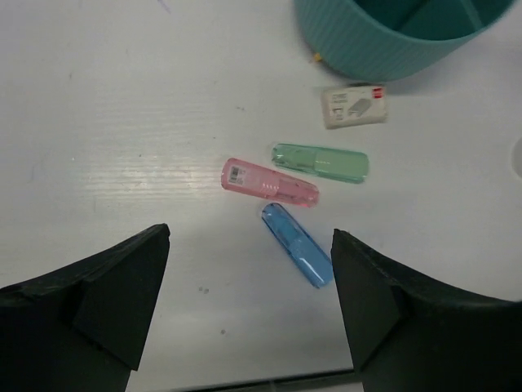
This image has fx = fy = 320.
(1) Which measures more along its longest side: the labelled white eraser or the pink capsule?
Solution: The bigger one is the pink capsule.
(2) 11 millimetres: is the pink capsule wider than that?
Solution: yes
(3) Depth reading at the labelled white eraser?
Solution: I'd estimate 275 millimetres.
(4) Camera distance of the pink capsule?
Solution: The depth is 266 millimetres.
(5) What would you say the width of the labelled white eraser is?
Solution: roughly 32 millimetres
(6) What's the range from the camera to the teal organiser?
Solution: The camera is 212 millimetres from the teal organiser.
